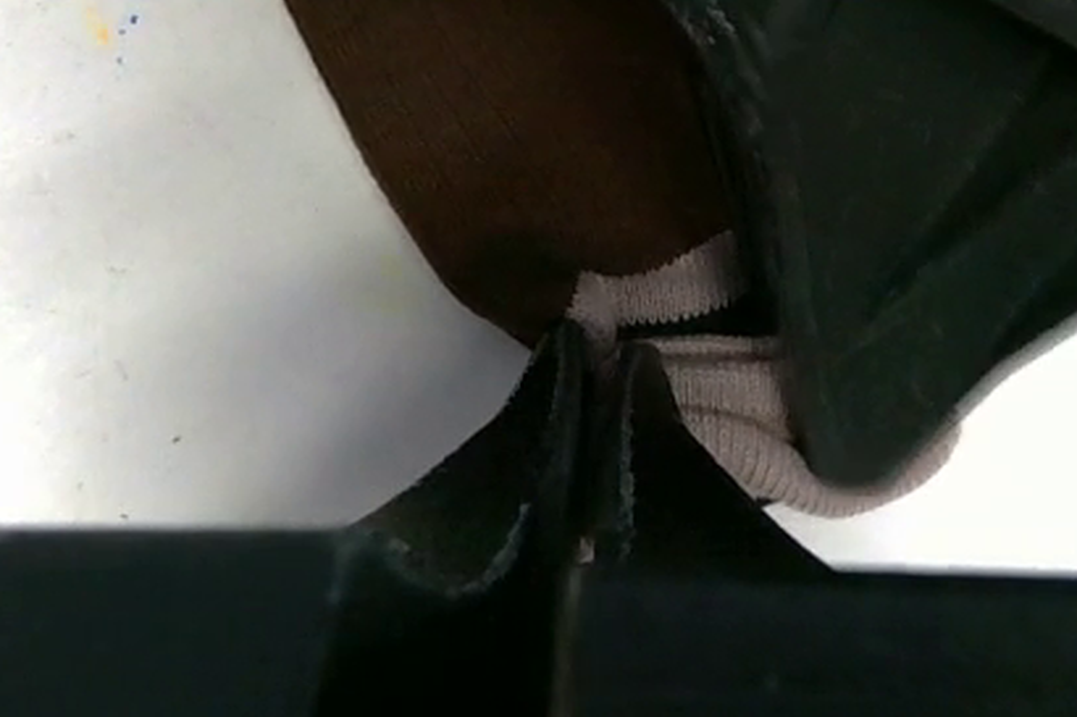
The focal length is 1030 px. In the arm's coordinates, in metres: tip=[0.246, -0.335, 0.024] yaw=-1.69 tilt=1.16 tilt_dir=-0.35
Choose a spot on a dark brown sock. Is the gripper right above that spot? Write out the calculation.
Dark brown sock: at (505, 69)
Where the gripper would land: (576, 369)
Gap right in the image ≈ -0.016 m
Gap up in the image ≈ 0.044 m
Image right, in the arm's axes = (cos(yaw), sin(yaw)) = (cos(-1.69), sin(-1.69)) = (-0.119, -0.993)
Image up, in the arm's axes = (-sin(yaw), cos(yaw)) = (0.993, -0.119)
Move = gap right × image right + gap up × image up = -0.016 × (-0.119, -0.993) + 0.044 × (0.993, -0.119) = (0.046, 0.011) m
New position = tip + move = (0.246, -0.335) + (0.046, 0.011) = (0.292, -0.324) m
Length of the move = √(0.046² + 0.011²) = 0.047 m
Lined up (within 0.02 m)? 0.047 ≥ 0.02, so no
